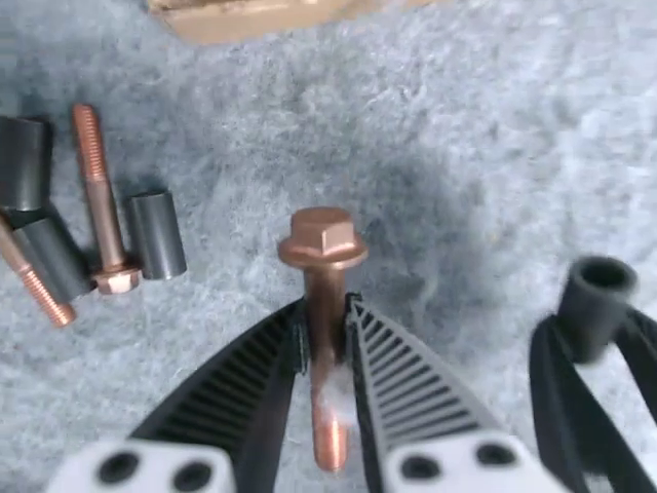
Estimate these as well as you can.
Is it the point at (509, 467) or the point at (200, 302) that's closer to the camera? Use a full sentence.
Of the point at (509, 467) and the point at (200, 302), the lower depth value goes to the point at (509, 467).
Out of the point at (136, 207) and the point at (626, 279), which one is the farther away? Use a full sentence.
Of the point at (136, 207) and the point at (626, 279), the camera is farther from the point at (136, 207).
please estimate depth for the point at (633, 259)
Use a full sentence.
The estimated depth of the point at (633, 259) from the camera is 8 in.
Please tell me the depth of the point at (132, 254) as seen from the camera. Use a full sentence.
The depth at the point at (132, 254) is 7 in.
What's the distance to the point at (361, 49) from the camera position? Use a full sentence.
The point at (361, 49) has a depth from the camera of 7 in.
